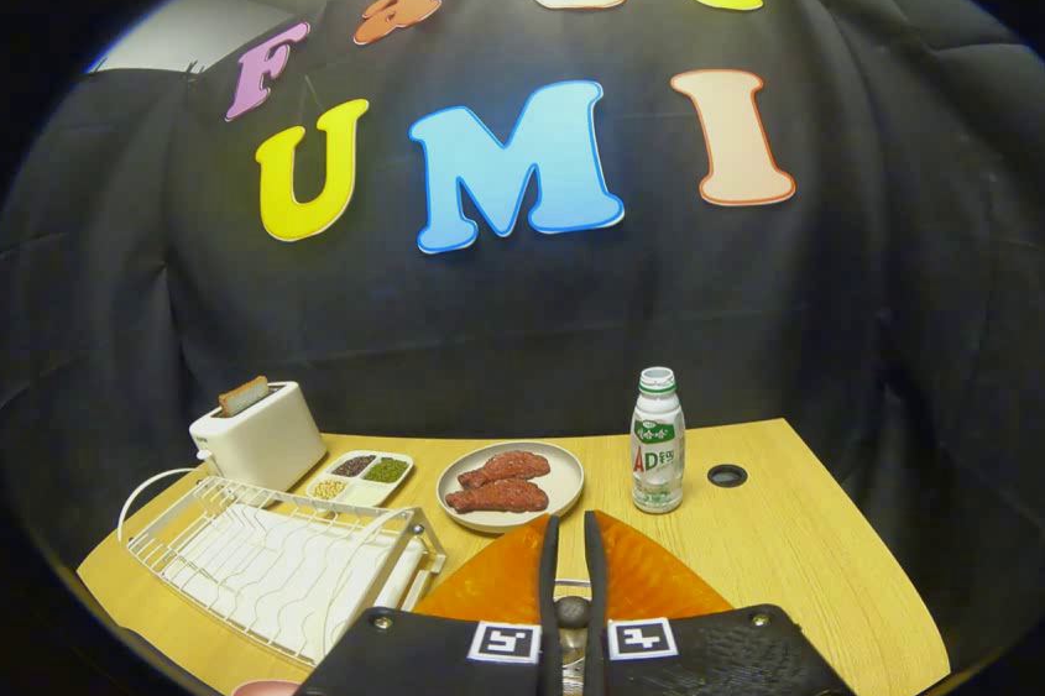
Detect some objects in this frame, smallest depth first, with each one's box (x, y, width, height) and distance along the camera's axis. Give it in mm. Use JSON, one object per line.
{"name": "white plastic bottle", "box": [631, 367, 54, 146], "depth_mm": 406}
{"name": "brown roasted meat", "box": [445, 478, 104, 35], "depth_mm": 496}
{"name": "white toaster", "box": [189, 382, 137, 110], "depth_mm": 501}
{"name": "white compartment tray", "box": [299, 449, 115, 58], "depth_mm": 514}
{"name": "white round plate", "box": [437, 441, 147, 93], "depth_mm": 523}
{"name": "blue letter M", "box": [409, 80, 216, 173], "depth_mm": 558}
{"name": "brown roasted meat", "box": [456, 451, 94, 37], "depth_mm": 564}
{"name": "yellow letter U", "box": [255, 99, 114, 142], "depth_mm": 618}

